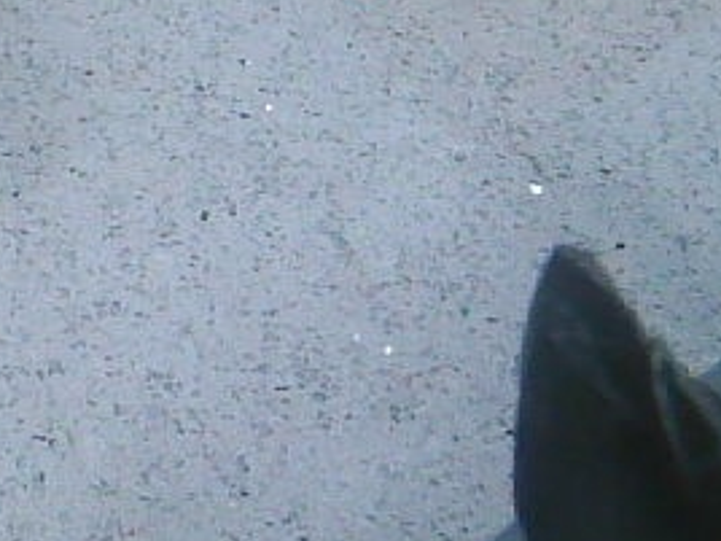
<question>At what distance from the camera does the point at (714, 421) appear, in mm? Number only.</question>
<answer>95</answer>
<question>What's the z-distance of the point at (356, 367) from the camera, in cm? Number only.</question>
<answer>34.7</answer>
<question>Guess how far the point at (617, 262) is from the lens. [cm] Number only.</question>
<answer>37.7</answer>
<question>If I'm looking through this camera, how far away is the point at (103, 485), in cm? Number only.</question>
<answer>31.8</answer>
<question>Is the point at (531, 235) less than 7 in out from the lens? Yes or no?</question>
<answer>No</answer>
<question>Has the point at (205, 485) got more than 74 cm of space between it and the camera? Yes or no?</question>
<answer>No</answer>
